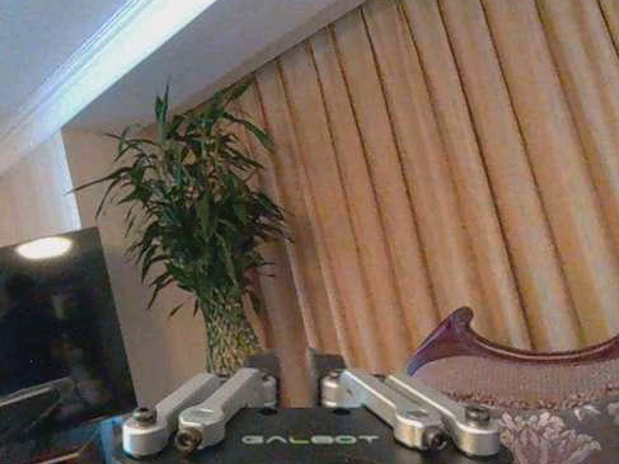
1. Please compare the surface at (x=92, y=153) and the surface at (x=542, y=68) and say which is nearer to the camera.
Should be the surface at (x=542, y=68).
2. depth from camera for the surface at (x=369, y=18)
Maybe 245cm.
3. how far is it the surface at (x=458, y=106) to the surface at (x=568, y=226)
Looks like 67cm.
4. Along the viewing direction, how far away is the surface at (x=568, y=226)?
It's 202cm away.
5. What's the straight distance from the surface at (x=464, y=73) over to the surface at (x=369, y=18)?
It comes to 57cm.
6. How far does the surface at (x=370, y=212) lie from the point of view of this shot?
Its depth is about 250cm.
